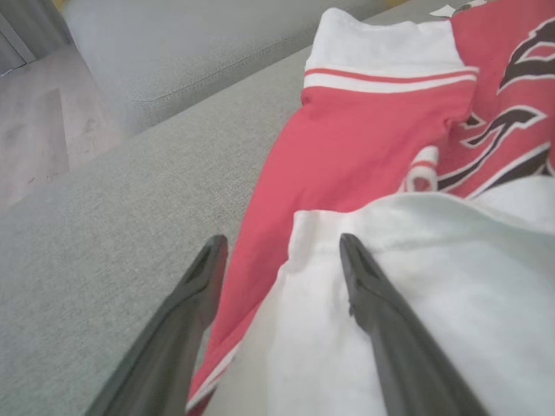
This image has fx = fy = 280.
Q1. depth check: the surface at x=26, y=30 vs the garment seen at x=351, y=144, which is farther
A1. surface at x=26, y=30

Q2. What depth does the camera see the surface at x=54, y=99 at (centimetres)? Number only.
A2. 158.6

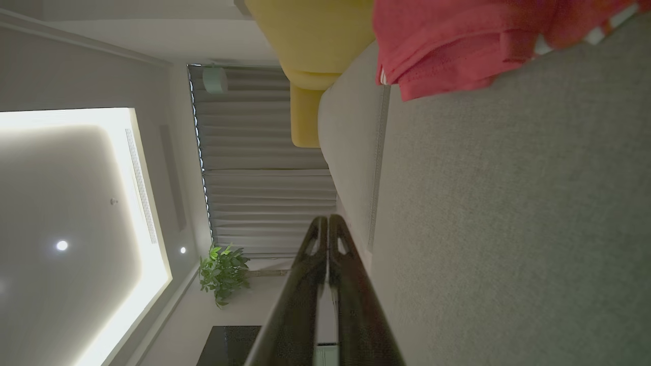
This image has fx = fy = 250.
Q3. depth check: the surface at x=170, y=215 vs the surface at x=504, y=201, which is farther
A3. surface at x=170, y=215

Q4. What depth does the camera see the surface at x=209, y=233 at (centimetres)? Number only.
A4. 396.1

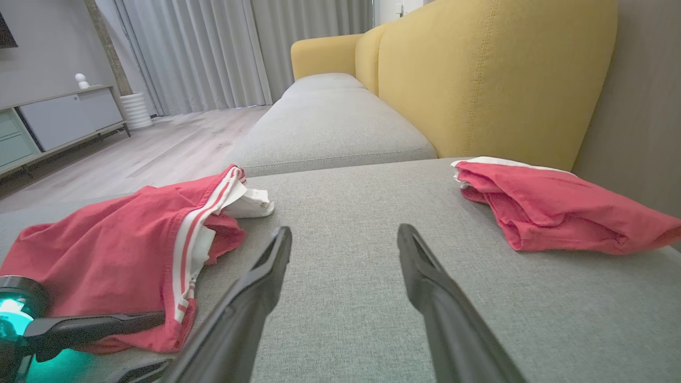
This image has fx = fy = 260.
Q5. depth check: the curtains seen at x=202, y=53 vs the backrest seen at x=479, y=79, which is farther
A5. curtains

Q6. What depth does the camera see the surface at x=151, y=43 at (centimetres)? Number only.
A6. 299.9

